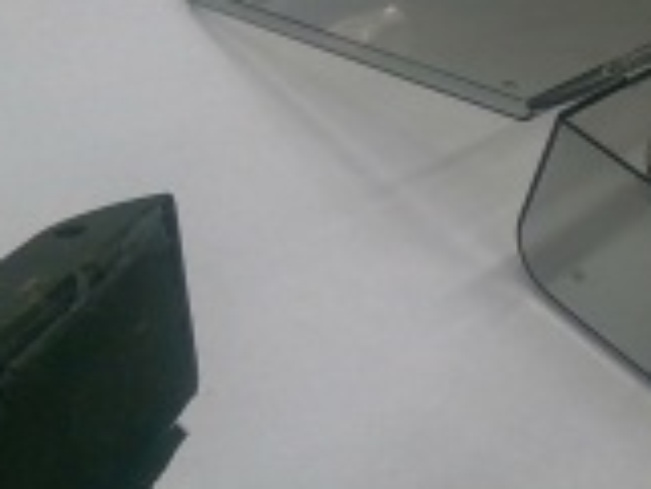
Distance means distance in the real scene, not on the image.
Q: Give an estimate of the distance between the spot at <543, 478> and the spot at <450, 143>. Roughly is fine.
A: 0.10 metres.
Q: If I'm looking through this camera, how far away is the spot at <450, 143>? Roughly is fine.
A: 0.24 metres.
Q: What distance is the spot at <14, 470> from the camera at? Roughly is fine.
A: 0.07 metres.
